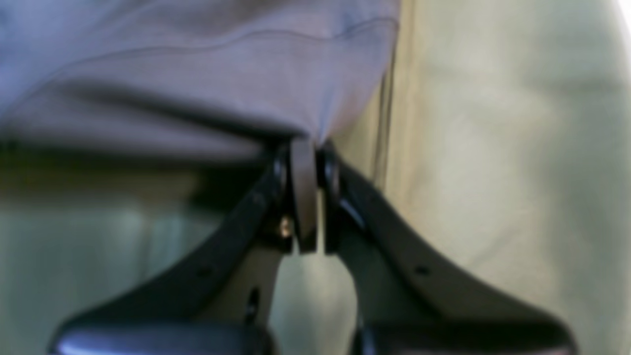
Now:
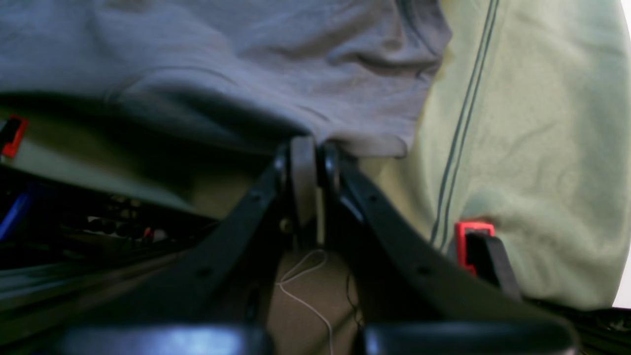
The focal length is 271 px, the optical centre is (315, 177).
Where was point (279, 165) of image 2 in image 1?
on the gripper
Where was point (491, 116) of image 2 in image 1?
hidden
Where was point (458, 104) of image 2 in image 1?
hidden
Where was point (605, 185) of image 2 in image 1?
[610, 323]
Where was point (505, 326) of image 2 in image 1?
on the gripper
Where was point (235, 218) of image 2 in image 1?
on the gripper
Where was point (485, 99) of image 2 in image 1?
hidden
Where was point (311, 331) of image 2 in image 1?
out of view
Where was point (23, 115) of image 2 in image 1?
out of view
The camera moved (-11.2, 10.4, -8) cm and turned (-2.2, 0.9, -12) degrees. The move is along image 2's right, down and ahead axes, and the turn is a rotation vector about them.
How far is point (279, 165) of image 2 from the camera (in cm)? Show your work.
Match in image 1: it moves with the camera, so can't triangulate
Depth by eye: about 9.9 cm
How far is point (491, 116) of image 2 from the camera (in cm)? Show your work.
Match in image 1: hidden, so can't triangulate
Depth by eye: about 24.1 cm
